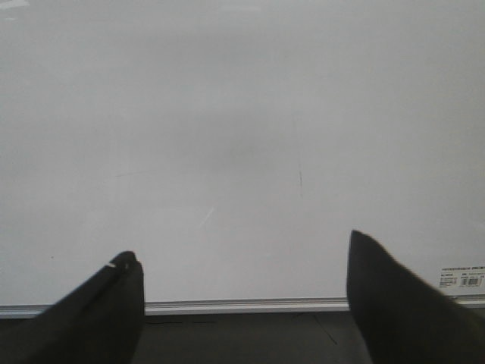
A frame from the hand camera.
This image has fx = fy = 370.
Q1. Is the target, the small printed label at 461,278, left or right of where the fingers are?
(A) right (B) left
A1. (A) right

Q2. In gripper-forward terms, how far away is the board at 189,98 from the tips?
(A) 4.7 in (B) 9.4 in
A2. (B) 9.4 in

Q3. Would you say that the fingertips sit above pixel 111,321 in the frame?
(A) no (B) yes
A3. (B) yes

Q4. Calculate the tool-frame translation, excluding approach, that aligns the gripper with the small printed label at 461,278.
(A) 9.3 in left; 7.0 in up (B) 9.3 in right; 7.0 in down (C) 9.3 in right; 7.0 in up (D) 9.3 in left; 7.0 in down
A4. (B) 9.3 in right; 7.0 in down

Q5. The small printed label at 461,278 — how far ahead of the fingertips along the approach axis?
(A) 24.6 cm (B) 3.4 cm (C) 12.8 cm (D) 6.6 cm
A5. (A) 24.6 cm

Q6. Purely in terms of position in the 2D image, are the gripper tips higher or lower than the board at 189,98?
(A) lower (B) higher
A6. (A) lower

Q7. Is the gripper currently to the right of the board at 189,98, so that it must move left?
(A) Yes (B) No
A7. (A) Yes

